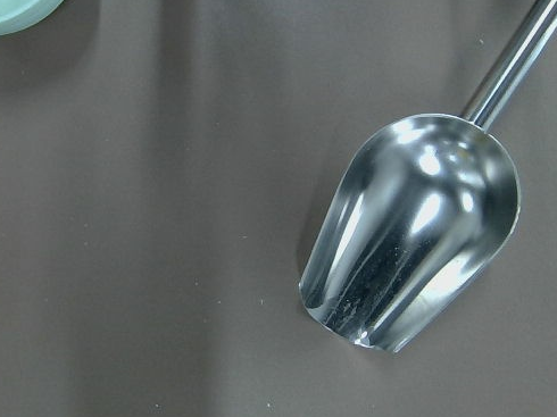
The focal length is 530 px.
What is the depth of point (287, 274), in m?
0.337
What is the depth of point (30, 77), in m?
0.362
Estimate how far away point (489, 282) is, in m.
0.329
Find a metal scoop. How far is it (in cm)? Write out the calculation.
Location: (423, 210)
Endpoints: (408, 118), (514, 224)
Size in the image = sqrt((514 - 408)^2 + (224 - 118)^2) = 150 px
Actual size ≈ 8.3 cm
Distance = focal length * actual size / size in the image = 530 * 8.3 / 150 = 29.3 cm
